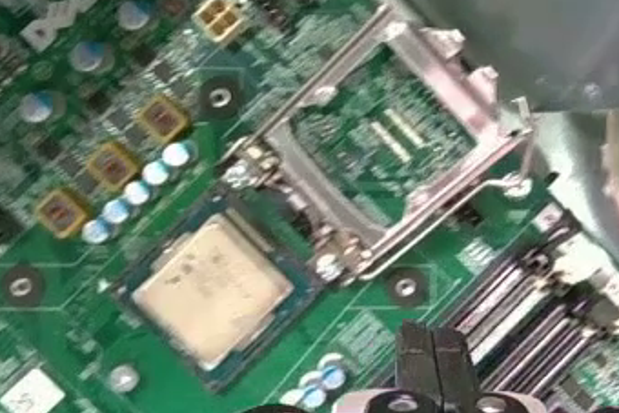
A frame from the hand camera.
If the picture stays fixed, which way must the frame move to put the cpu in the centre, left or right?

left

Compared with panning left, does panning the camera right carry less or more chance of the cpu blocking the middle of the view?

less

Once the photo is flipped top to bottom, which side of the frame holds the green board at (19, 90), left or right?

left

